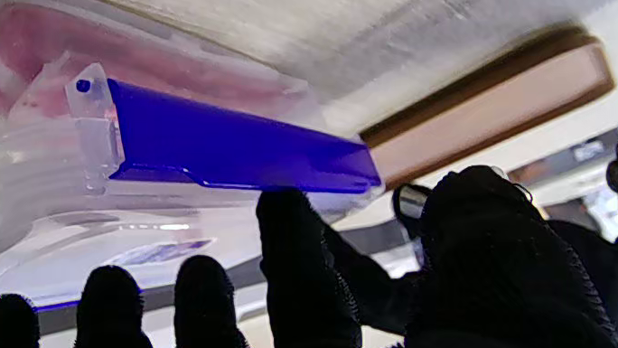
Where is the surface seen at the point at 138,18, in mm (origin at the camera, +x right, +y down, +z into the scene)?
(-60, -55, 165)

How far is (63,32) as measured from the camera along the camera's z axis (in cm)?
14.3

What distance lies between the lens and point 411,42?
277 mm

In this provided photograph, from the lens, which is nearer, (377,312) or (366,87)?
(377,312)

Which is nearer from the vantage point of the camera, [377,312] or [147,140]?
[147,140]

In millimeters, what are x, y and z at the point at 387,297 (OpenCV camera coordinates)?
(37, 60, 251)

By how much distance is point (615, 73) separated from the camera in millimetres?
504

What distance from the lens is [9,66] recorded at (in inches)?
5.50

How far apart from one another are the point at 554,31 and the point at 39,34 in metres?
0.315

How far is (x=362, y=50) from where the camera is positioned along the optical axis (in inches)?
10.33

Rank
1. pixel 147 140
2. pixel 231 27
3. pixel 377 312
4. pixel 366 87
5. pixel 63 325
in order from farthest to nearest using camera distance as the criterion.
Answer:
pixel 63 325 > pixel 366 87 > pixel 377 312 > pixel 231 27 > pixel 147 140

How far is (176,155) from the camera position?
127mm

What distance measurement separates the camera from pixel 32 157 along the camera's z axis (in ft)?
0.361

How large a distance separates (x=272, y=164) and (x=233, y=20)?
0.074 m

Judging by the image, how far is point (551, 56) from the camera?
0.347m

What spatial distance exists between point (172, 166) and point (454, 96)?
29.4 cm

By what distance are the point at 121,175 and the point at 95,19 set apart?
65 millimetres

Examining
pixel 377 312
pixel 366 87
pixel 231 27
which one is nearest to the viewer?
pixel 231 27

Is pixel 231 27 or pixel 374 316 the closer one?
pixel 231 27

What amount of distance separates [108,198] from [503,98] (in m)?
0.377

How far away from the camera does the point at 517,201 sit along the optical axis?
0.091 m

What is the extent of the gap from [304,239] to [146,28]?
0.317ft

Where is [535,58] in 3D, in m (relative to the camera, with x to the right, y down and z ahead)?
(0.150, -0.079, 0.350)
